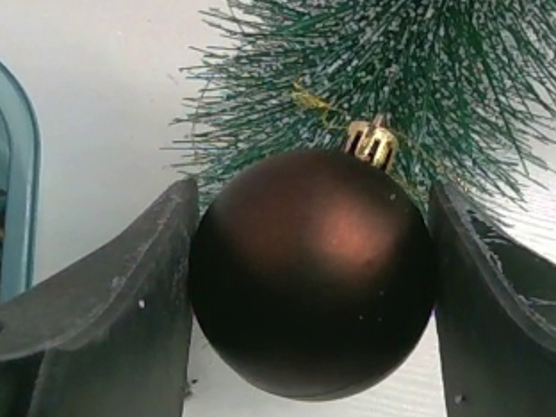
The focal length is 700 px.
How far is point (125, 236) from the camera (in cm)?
10.9
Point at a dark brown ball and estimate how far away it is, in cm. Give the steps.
Location: (312, 268)
Endpoints: (312, 152), (312, 400)
Size in pixels = 400 - 152 = 248 px
Physical size ≈ 4.5 cm
Distance from the camera = focal length * physical size / size in pixels = 700 * 4.5 / 248 = 12.7 cm
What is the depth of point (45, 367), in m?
0.06
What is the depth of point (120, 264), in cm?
9.8
